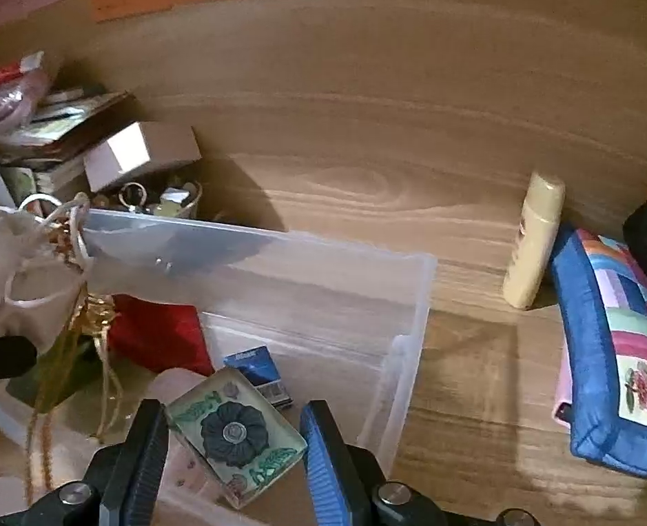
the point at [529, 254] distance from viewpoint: 28.2 cm.
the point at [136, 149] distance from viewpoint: 29.2 cm.
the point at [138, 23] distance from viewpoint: 30.4 cm.
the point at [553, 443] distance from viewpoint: 21.0 cm.
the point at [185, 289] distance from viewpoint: 29.3 cm.
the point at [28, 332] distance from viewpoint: 13.1 cm.
